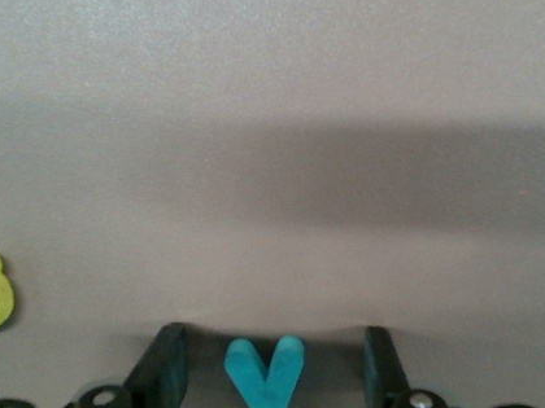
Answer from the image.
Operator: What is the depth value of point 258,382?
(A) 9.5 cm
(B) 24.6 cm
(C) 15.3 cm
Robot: (C)
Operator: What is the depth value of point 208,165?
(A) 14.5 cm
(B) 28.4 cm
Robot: (A)
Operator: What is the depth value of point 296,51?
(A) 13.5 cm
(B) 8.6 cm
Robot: (A)
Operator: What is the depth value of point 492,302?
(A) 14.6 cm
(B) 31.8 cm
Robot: (A)
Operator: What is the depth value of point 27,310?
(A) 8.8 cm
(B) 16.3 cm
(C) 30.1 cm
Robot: (B)
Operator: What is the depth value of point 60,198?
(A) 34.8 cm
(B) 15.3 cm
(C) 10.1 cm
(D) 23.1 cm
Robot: (B)
